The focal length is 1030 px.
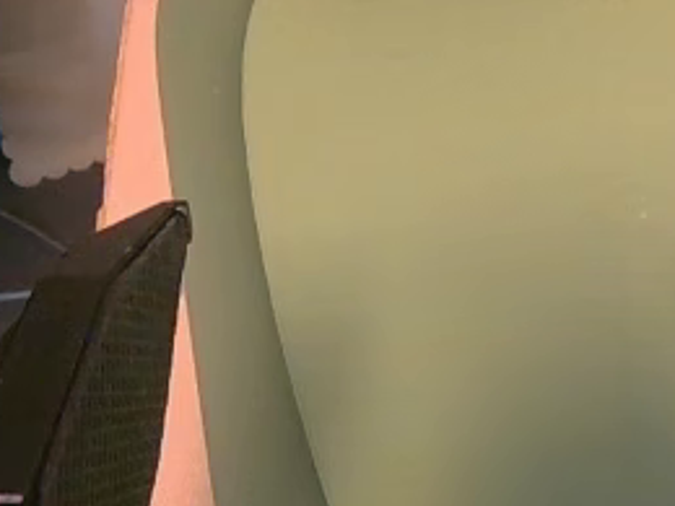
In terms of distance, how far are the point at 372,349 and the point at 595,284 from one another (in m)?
0.047

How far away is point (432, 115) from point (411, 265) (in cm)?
4.6

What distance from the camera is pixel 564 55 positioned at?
0.824ft

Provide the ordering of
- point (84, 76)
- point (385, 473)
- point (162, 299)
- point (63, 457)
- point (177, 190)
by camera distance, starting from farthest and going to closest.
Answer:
point (84, 76) > point (177, 190) > point (385, 473) > point (162, 299) > point (63, 457)

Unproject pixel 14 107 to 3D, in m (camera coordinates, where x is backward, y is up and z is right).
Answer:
(-1.256, 0.178, -0.391)

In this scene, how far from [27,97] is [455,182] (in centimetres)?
111.0

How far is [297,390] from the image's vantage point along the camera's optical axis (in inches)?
7.73

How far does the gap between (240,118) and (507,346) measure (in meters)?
0.092

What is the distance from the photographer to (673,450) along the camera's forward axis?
0.589ft

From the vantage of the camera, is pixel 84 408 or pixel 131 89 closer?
pixel 84 408

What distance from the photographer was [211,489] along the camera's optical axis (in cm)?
18.7

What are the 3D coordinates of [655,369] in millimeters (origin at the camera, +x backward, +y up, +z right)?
(-190, -22, 60)

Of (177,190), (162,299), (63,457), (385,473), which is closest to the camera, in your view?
(63,457)

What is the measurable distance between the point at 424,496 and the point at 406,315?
0.039 m

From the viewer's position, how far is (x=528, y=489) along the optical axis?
0.178 meters

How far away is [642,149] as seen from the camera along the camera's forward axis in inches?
8.95

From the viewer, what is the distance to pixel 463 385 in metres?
0.193

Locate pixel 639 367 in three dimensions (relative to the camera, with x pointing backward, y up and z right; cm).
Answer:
(-19.1, -2.1, 5.7)

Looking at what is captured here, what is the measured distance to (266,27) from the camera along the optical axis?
10.60 inches

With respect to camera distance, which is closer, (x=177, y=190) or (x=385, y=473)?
(x=385, y=473)

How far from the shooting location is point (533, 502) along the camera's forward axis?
0.579 feet

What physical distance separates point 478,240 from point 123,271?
11.9cm

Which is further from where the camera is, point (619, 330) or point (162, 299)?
point (619, 330)
